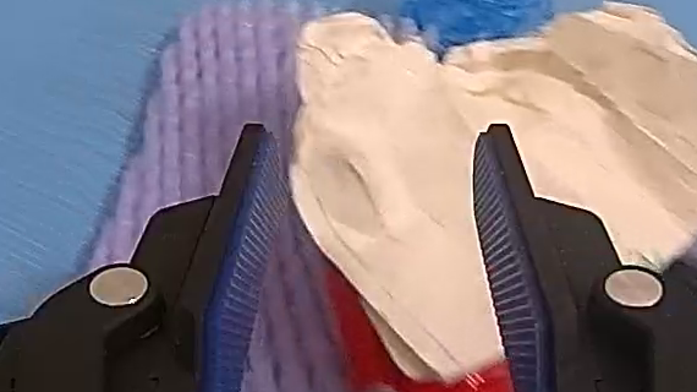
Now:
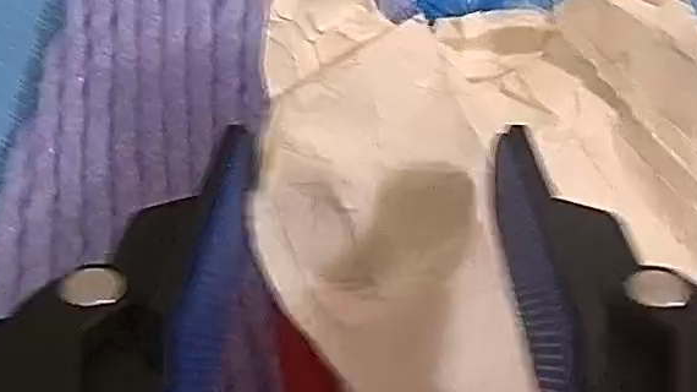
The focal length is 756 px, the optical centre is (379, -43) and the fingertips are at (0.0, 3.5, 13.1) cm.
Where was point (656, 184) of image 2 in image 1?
[642, 163]
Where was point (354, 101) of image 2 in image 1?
[377, 103]
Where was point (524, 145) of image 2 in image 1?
[507, 142]
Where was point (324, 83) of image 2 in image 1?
[355, 93]
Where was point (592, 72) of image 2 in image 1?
[580, 78]
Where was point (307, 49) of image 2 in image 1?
[331, 68]
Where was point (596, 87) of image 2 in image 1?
[584, 89]
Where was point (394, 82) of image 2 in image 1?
[406, 89]
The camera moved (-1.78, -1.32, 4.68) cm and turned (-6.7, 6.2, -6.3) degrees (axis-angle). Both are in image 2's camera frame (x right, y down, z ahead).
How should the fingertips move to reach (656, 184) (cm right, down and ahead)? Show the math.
Match in image 1: (642, 163)
Lens distortion: significant, but it mostly cancels in the depth
Corrected for the turn = (642, 163) rotated by (6.7, -6.2, 6.3) degrees = (530, 88)
Disparity in x = 530 − 656 = -126 px
Pixels from centre = 530 − 379 = 151 px
Depth = (focal length × move right − pixels from centre × move ahead) ÷ disparity = (756 × (-1.78) − 151 × 4.68) ÷ (-126) = (-1345.68 − 706.68) ÷ (-126) = -2052.36 ÷ (-126) = 16.3 cm
Right of the camera ≈ 6.5 cm
Down from the camera ≈ 5.3 cm
Offset = (right, down, depth) − fingertips = (6.5, 5.3, 16.3) − (0.0, 3.5, 13.1) = (6.5, 1.8, 3.2) cm
Between the fingers? no
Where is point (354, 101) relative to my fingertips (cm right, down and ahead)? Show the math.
Match in image 1: (377, 103)
Lens distortion: small
Corrected for the turn = (377, 103) rotated by (6.7, -6.2, 6.3) degrees = (284, 8)
Disparity in y = 8 − 101 = -93 px
Pixels from centre = 8 − (-43) = 51 px
Depth = (focal length × move down − pixels from centre × move ahead) ÷ disparity = (756 × (-1.32) − 51 × 4.68) ÷ (-93) = (-997.92 − 238.68) ÷ (-93) = -1236.6 ÷ (-93) = 13.3 cm
Right of the camera = (x − centre x) × depth ÷ focal length = (354 − 379) × 13.3 ÷ 756 = -0.4 cm
Down from the camera = (y − centre y) × depth ÷ focal length = (101 − (-43)) × 13.3 ÷ 756 = 2.5 cm
Offset = (right, down, depth) − fingertips = (-0.4, 2.5, 13.3) − (0.0, 3.5, 13.1) = (-0.4, -1.0, 0.2) cm
Between the fingers? yes
